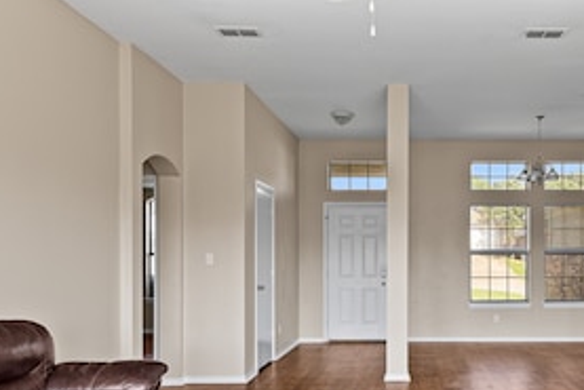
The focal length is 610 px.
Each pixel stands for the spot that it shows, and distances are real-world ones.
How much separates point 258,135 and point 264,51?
1673 millimetres

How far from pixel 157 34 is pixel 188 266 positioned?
2.19 meters

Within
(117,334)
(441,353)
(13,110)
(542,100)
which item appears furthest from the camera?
(441,353)

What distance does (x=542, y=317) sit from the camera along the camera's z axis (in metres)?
8.24

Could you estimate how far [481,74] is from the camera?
5596 mm

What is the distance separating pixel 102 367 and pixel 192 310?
2.59 meters

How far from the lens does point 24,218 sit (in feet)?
13.6

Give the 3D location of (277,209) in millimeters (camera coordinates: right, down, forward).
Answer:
(-134, 207, 7795)

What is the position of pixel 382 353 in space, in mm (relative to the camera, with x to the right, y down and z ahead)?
(1167, 2043, 7683)

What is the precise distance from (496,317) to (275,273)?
3.32 meters

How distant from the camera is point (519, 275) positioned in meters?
8.41

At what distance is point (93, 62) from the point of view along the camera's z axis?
5008mm

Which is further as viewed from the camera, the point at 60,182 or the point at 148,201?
the point at 148,201

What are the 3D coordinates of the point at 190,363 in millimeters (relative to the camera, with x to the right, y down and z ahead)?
(-939, 1651, 6131)

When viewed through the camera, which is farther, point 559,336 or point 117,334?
point 559,336

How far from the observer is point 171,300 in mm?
6166

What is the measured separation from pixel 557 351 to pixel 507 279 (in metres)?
1.39

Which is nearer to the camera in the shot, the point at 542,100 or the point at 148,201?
the point at 542,100

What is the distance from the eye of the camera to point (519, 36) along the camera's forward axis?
4566mm

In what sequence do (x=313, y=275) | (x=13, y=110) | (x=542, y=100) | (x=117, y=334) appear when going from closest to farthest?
(x=13, y=110) < (x=117, y=334) < (x=542, y=100) < (x=313, y=275)

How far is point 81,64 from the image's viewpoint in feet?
15.9

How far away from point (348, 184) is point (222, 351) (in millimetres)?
3721

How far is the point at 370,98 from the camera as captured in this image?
666 centimetres
